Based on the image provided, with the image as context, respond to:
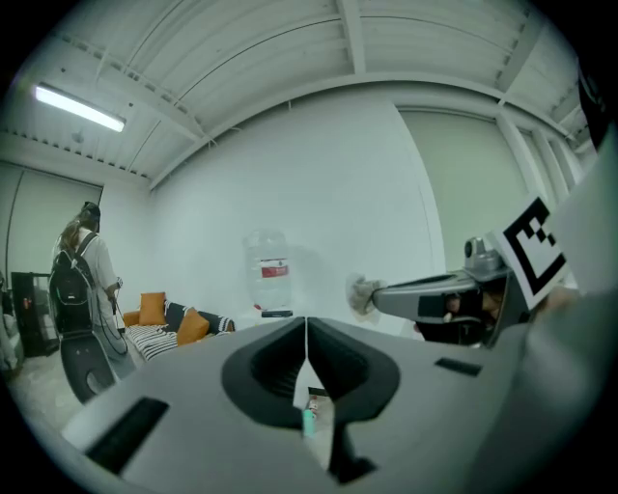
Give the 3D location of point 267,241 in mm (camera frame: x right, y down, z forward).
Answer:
(-228, -33, 796)

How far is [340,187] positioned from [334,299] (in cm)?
77.1

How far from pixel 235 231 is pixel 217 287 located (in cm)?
55.8

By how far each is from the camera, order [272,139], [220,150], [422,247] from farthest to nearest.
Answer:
[220,150], [272,139], [422,247]

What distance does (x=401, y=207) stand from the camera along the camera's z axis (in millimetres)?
851

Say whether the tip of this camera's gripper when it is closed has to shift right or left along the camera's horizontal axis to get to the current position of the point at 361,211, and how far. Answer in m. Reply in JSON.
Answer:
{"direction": "right", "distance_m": 0.342}

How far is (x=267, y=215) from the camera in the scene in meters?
1.126

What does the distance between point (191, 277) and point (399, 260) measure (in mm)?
1963

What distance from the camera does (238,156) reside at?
4.306ft

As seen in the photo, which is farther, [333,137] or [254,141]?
[254,141]

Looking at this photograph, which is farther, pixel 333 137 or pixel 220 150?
pixel 220 150

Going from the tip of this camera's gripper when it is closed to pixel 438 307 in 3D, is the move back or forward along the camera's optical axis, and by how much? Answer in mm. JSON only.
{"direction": "back", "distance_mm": 23}

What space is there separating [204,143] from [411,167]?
7.465 feet

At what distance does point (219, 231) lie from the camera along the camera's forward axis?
1.274 meters

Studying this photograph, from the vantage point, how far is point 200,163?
1.531 metres

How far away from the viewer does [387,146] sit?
0.899 metres

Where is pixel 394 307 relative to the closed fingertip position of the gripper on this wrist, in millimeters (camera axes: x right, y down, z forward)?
(74, 4, 13)

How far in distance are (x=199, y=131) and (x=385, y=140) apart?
2.040m

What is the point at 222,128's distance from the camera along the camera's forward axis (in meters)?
1.274

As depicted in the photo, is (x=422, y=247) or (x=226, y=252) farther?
(x=226, y=252)

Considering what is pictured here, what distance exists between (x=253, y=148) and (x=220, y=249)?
106.5 cm

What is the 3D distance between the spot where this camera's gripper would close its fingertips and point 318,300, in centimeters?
88.9

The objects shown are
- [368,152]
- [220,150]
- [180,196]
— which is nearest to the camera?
[368,152]

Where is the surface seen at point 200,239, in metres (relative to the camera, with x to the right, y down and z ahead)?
(-1.162, -0.085, 1.355)

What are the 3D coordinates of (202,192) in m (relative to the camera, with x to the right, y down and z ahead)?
(-1.251, -0.649, 1.433)

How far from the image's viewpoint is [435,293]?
90mm

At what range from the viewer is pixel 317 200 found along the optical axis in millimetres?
1019
